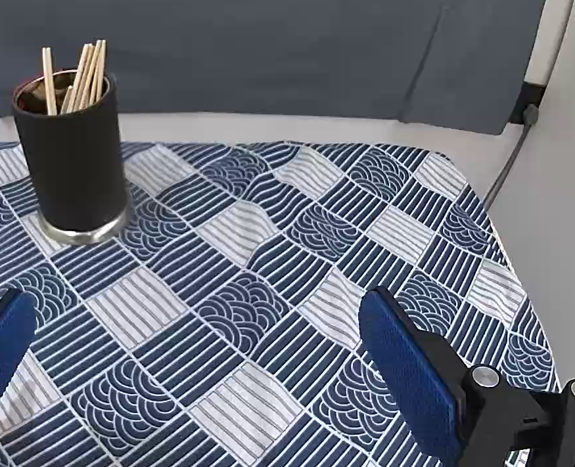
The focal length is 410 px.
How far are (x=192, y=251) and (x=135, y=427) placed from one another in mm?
199

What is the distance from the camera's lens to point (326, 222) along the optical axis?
0.489 meters

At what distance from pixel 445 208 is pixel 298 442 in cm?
36.4

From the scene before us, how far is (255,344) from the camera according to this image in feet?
1.198

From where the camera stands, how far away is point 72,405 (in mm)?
289

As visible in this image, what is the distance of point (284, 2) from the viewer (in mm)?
476

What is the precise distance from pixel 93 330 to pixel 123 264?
3.29 inches

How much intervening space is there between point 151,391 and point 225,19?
0.455 m

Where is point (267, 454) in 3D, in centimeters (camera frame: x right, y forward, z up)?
(-0.6, 29.8, -18.2)

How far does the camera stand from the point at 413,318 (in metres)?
0.416

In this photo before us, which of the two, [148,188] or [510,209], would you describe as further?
[510,209]

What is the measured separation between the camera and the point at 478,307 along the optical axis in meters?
0.438

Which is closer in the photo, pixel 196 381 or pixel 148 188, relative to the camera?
pixel 196 381

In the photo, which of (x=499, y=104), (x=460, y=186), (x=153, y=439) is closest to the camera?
(x=153, y=439)

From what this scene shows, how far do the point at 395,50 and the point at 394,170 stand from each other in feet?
0.596

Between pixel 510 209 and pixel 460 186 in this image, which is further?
pixel 510 209

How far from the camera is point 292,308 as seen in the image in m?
0.398

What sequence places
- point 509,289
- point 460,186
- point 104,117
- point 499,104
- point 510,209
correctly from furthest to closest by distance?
point 510,209
point 499,104
point 460,186
point 509,289
point 104,117

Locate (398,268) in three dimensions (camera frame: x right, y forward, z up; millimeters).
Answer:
(130, 459, -43)

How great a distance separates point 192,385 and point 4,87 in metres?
0.523

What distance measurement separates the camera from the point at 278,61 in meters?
0.543

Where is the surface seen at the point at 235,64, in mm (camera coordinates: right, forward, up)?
(-68, 535, 239)

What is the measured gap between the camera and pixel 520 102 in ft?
2.190
